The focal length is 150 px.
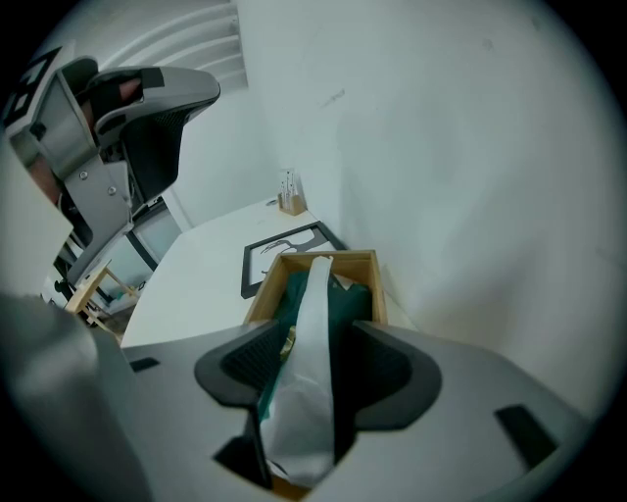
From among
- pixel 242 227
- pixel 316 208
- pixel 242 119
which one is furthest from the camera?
pixel 242 119

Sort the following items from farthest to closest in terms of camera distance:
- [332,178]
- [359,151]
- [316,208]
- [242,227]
1. [242,227]
2. [316,208]
3. [332,178]
4. [359,151]

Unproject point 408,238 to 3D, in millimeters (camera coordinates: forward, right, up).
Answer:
(129, 88, 8)

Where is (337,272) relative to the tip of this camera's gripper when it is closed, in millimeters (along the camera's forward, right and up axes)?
(59, 31, 25)

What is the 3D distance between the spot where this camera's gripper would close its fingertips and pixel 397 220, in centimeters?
12.1

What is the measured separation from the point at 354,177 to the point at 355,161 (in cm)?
2.1

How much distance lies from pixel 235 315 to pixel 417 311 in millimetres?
252

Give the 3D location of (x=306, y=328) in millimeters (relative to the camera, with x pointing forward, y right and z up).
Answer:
(95, -7, -57)

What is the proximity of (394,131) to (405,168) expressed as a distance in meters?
0.032

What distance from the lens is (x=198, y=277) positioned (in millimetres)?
291

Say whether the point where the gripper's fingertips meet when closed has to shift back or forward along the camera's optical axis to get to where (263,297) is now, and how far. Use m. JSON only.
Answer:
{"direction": "forward", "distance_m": 0.032}

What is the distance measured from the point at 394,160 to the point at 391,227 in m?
0.068

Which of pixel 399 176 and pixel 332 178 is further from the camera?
pixel 332 178

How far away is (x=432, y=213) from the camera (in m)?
0.095

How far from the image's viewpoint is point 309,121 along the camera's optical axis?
21.4 centimetres

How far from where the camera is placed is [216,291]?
0.249m

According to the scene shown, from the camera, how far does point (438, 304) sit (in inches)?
4.38

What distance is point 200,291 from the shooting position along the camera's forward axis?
25.5 cm

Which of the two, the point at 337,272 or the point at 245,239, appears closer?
the point at 337,272

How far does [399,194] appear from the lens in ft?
0.394

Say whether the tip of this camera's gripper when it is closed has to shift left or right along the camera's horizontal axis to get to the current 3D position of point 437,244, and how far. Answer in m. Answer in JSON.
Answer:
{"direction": "right", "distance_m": 0.104}

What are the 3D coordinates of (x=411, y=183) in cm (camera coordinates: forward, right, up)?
(10.3, 7.8, 5.2)

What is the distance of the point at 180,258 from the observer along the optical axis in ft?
1.268

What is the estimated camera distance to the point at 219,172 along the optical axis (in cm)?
92.8

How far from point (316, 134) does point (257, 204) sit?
50.3cm

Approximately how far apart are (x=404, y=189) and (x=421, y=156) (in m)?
0.033

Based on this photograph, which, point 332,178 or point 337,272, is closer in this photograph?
point 337,272
